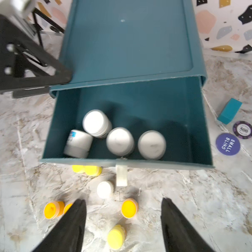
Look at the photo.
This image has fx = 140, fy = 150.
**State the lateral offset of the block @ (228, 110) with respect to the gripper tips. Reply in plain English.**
The lateral shift required before the jaws line up with the block @ (228, 110) is 23.8cm to the right.

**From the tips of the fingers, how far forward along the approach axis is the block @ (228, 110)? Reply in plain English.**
In the gripper's forward direction, the gap from the tips to the block @ (228, 110) measures 24.1cm.

